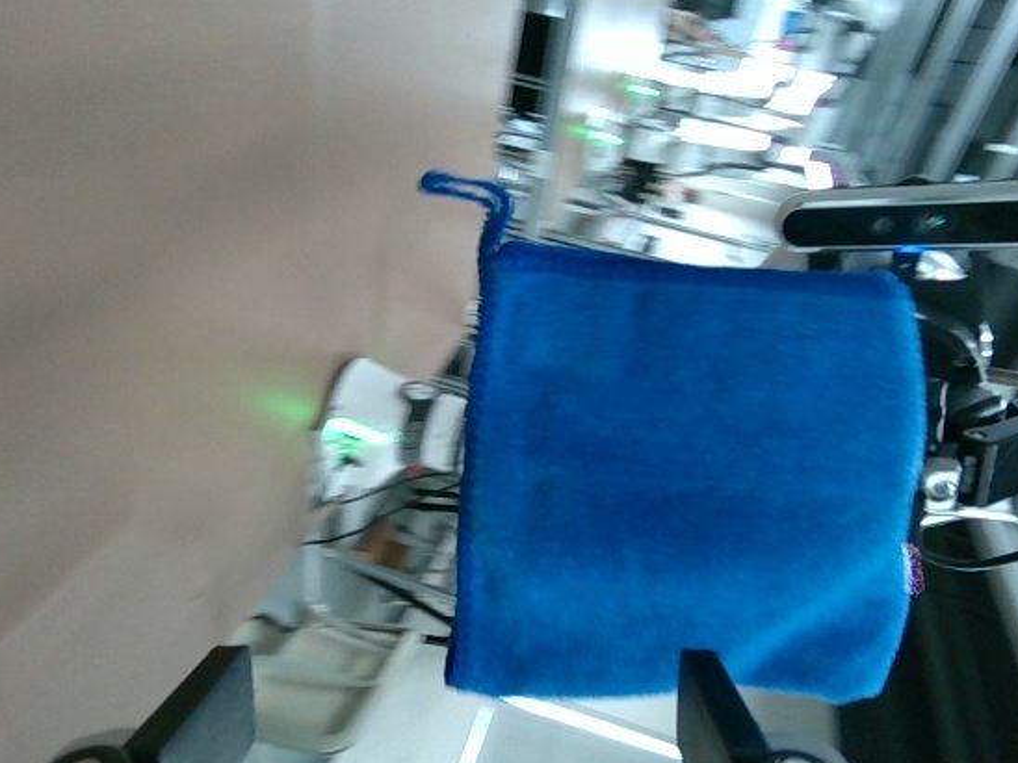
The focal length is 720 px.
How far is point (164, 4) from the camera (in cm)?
50.9
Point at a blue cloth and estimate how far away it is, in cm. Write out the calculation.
Position in the image: (693, 453)
Edges: (467, 448), (917, 485)
Size in pixels = sqrt((917 - 467)^2 + (485 - 448)^2) = 452 px
Actual size: about 12.7 cm
Depth = focal length * actual size / size in pixels = 720 * 12.7 / 452 = 20.2 cm
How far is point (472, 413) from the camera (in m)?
0.205
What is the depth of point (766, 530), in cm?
20.1
